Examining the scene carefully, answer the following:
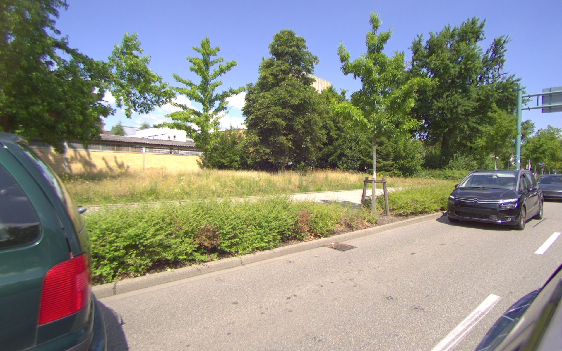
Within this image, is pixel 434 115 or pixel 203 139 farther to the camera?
pixel 434 115

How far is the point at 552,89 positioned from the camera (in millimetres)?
21176

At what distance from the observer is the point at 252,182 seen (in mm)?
14202

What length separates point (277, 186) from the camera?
14.8m

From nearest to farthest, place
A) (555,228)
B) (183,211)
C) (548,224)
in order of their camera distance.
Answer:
1. (183,211)
2. (555,228)
3. (548,224)

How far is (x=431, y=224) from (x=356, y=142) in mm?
25893

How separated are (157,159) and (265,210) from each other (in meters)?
21.6

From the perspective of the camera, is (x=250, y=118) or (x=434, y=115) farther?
(x=434, y=115)

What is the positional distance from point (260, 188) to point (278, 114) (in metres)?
7.47

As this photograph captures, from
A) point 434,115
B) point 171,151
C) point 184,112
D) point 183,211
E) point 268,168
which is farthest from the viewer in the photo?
point 434,115

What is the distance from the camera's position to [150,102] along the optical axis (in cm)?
1438

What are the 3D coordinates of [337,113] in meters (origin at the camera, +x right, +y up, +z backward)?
(1.72, 1.61, -8.37)

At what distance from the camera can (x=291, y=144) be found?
883 inches

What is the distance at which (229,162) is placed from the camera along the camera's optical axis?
27.6 m

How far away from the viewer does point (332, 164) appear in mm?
35869

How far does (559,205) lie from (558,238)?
8.76 meters

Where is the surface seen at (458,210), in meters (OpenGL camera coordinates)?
(5.29, -1.09, -8.48)

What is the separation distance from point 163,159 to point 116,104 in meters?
12.9

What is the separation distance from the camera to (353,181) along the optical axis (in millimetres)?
19428

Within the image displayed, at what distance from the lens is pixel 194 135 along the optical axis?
15746 mm

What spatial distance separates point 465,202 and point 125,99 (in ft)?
44.9

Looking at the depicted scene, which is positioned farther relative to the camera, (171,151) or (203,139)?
(171,151)

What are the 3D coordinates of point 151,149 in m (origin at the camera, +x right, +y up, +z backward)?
(-10.61, 1.80, -24.46)
